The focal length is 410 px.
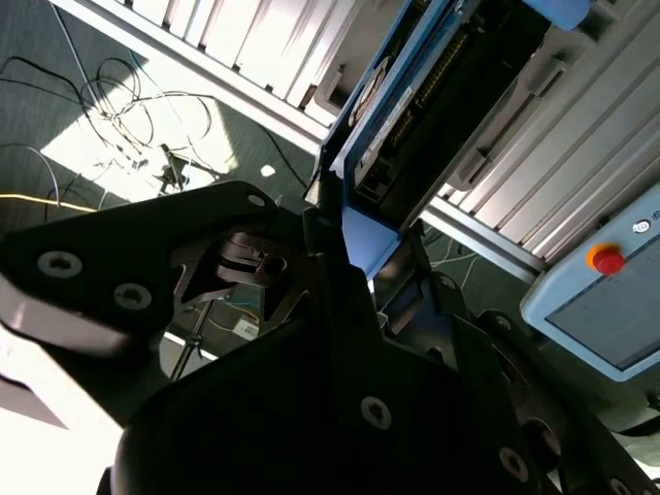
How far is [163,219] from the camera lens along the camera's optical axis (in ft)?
0.284

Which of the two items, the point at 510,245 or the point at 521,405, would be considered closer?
the point at 521,405

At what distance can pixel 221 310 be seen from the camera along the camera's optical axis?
1652 mm

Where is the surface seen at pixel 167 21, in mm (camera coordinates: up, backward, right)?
(229, -411, -164)

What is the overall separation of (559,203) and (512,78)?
1.396 feet

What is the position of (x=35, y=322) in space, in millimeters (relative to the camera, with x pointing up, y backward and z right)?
(-12, -62, -45)

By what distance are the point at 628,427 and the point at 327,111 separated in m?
2.261

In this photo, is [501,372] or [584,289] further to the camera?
[584,289]

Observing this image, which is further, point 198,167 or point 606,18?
point 198,167

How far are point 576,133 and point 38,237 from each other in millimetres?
506

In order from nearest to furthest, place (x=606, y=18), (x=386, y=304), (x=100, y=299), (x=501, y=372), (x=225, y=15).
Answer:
(x=100, y=299) < (x=501, y=372) < (x=386, y=304) < (x=606, y=18) < (x=225, y=15)

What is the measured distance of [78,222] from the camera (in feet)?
0.248

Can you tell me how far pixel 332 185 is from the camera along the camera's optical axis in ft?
0.459

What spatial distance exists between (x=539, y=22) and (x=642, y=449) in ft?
8.233

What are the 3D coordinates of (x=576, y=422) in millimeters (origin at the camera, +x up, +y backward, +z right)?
(-41, -94, 58)

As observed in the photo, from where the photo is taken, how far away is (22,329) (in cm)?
6.3

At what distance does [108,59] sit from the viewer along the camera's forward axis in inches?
47.69

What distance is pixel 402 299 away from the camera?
12.8 centimetres

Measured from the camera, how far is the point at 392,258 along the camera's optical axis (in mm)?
142

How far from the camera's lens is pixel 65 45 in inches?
47.09

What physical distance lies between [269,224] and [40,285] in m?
0.056

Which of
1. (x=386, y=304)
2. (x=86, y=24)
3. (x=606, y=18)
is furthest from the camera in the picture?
(x=86, y=24)

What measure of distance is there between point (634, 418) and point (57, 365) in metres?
2.451
